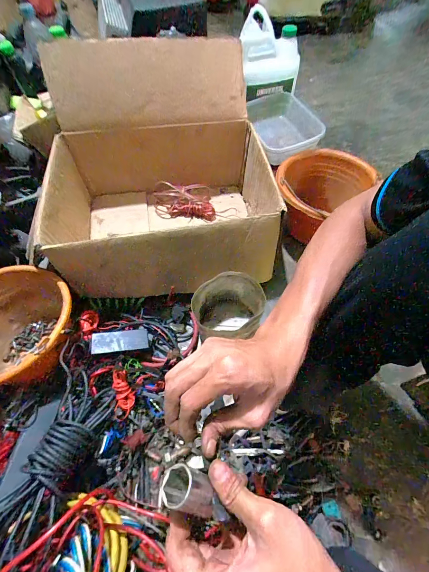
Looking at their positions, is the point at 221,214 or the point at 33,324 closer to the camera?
the point at 33,324

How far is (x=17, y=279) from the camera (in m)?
0.637

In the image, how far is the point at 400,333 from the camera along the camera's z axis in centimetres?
50.8

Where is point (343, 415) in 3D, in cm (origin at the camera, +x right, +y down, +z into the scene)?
(25.5, 25.6, 54.7)

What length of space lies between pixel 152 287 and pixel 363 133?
39.30 inches

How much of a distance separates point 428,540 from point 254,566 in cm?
50.1

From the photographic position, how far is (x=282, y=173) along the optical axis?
0.736 metres

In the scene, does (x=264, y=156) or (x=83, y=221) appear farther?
(x=83, y=221)

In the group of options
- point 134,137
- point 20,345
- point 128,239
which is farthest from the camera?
point 134,137

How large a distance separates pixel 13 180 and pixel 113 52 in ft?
1.415

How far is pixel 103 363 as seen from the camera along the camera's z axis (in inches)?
22.45

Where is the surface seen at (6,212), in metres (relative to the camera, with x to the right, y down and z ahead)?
(-0.552, -0.195, 0.734)

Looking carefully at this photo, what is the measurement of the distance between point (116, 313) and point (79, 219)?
0.299 metres

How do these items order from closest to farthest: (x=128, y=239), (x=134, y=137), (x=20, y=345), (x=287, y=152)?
1. (x=128, y=239)
2. (x=20, y=345)
3. (x=287, y=152)
4. (x=134, y=137)

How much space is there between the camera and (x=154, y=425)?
555 millimetres

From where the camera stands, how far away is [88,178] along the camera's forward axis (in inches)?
32.28

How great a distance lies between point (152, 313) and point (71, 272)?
0.643 feet

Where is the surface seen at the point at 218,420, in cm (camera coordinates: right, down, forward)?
(0.3, 11.5, 23.5)

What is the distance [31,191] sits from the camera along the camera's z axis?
802 millimetres

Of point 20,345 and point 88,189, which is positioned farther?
point 88,189

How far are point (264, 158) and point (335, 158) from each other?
224mm

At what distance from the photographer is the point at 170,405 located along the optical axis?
0.769ft

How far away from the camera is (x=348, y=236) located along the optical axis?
329 millimetres
